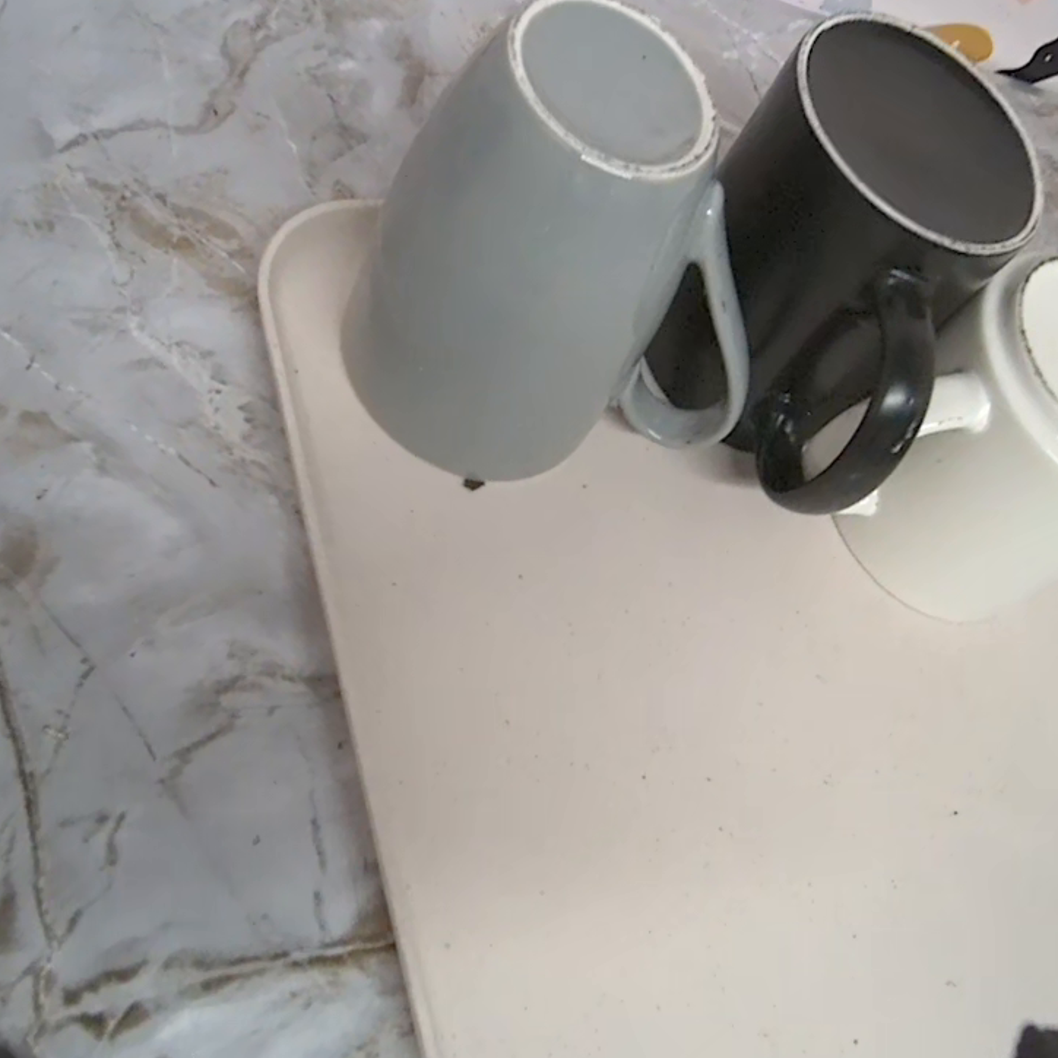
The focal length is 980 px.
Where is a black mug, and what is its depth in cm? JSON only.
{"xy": [881, 179], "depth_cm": 24.4}
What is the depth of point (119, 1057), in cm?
20.1
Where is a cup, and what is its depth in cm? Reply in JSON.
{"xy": [550, 215], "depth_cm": 21.1}
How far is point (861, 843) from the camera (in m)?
0.277
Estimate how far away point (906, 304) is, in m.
0.247
